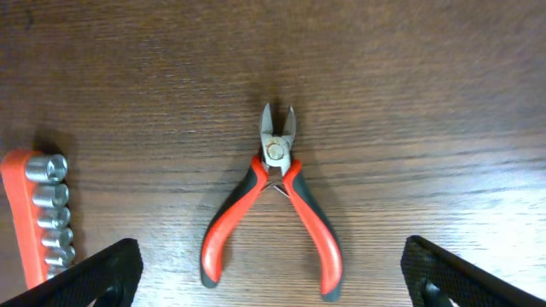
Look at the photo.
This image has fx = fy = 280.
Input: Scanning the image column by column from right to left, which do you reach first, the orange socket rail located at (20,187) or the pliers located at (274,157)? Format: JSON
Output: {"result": "the pliers"}
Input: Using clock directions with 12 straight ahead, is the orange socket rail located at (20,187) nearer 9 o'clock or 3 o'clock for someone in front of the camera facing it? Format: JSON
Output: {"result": "3 o'clock"}
